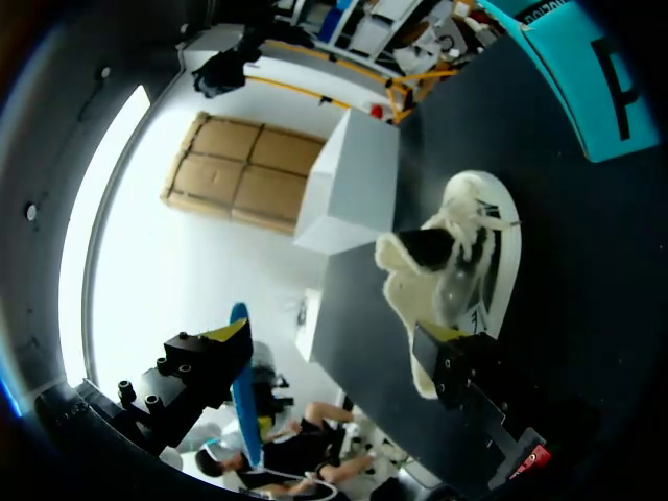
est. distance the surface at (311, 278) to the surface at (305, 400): 1.05 m
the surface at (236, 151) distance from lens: 1.41 m
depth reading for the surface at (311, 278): 1.63 m
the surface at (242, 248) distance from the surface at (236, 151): 0.72 m
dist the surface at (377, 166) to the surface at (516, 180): 0.31 m
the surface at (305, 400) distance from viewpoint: 1.51 m
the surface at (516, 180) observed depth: 0.18 m
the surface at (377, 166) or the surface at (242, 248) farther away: The surface at (242, 248)
